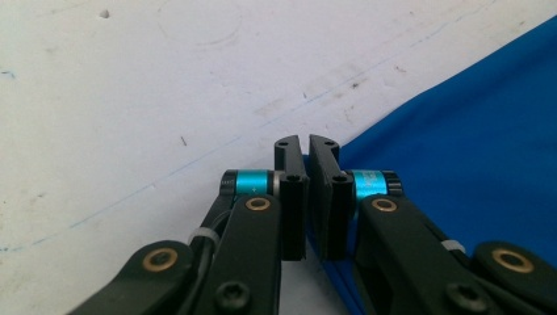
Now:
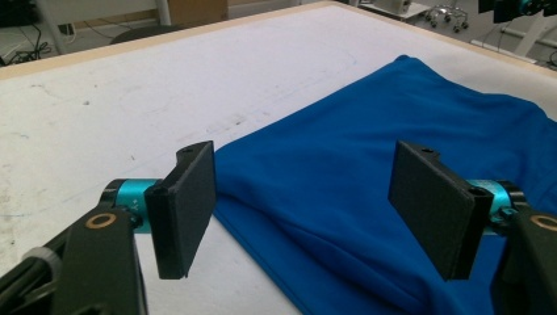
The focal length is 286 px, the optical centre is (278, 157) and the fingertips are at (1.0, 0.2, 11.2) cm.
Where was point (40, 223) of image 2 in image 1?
[34, 272]
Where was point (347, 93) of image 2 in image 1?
[543, 43]
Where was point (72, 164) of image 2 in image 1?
[86, 145]
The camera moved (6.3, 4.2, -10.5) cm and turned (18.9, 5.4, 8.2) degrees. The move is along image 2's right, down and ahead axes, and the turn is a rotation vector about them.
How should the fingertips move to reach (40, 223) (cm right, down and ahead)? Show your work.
Match in image 1: (34, 272)
Lens distortion: small
Corrected for the turn = (34, 272) rotated by (-18.9, -5.4, -8.2) degrees = (-60, 481)
Parallax in y = 481 - 223 = 258 px
Pixels from centre = 481 - 157 = 324 px
Depth = (focal length · move down - pixels from centre · move ahead) / parallax = (286 · 4.2 - 324 · (-10.5)) / 258 = (1201.2 - (-3402)) / 258 = 4603.2 / 258 = 17.8 cm
Right of the camera ≈ -15.0 cm
Down from the camera ≈ 4.2 cm
Offset = (right, down, depth) - fingertips = (-15.0, 4.2, 17.8) - (1.0, 0.2, 11.2) = (-16.0, 4.0, 6.6) cm
Between the fingers? no
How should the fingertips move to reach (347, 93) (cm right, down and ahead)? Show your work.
Match in image 1: (543, 43)
Lens distortion: small
Corrected for the turn = (543, 43) rotated by (-18.9, -5.4, -8.2) degrees = (469, 118)
Parallax in x = 469 - 347 = 122 px
Pixels from centre = 469 - 278 = 191 px
Depth = (focal length · move right - pixels from centre · move ahead) / parallax = (286 · 6.3 - 191 · (-10.5)) / 122 = (1801.8 - (-2005.5)) / 122 = 3807.3 / 122 = 31.2 cm
Right of the camera = (x - centre x) · depth / focal length = (347 - 278) · 31.2 / 286 = 7.5 cm
Down from the camera = (y - centre y) · depth / focal length = (93 - 157) · 31.2 / 286 = -7.0 cm
Offset = (right, down, depth) - fingertips = (7.5, -7.0, 31.2) - (1.0, 0.2, 11.2) = (6.5, -7.2, 20.0) cm
Between the fingers? no
